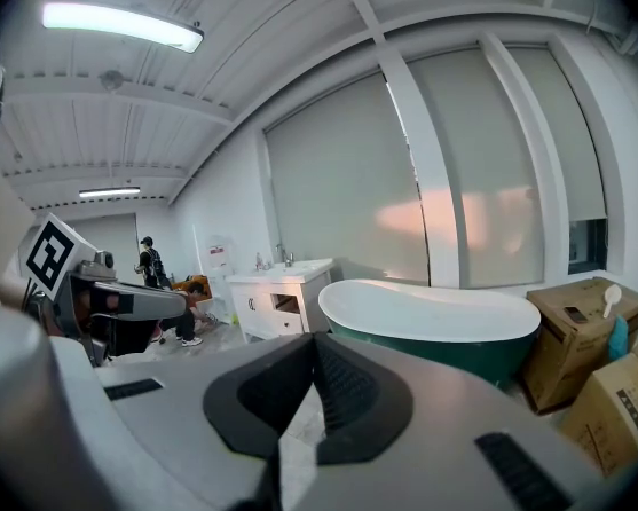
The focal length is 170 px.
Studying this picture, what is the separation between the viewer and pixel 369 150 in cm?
136.0

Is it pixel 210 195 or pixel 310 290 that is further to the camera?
pixel 210 195

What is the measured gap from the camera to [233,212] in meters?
2.257

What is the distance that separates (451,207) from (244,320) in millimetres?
2086

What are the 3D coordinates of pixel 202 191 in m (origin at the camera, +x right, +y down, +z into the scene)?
(-2.164, -1.162, 2.727)

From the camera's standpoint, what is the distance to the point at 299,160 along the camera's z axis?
1746mm

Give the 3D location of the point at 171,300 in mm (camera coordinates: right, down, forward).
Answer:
(-156, 49, 148)

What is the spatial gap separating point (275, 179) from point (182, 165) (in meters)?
2.347

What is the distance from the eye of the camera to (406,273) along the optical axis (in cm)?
138.6

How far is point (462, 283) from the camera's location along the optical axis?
1.139 meters

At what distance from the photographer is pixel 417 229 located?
1284 millimetres

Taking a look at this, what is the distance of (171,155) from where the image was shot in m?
2.158

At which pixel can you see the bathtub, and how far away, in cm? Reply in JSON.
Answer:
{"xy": [444, 308], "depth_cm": 100.3}

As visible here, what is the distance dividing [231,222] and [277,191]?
34.44 inches

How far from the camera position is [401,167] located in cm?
125.6

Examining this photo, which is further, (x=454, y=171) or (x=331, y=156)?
(x=331, y=156)

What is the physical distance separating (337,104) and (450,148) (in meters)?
1.161

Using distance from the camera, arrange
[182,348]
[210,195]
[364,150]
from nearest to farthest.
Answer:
[364,150] → [182,348] → [210,195]
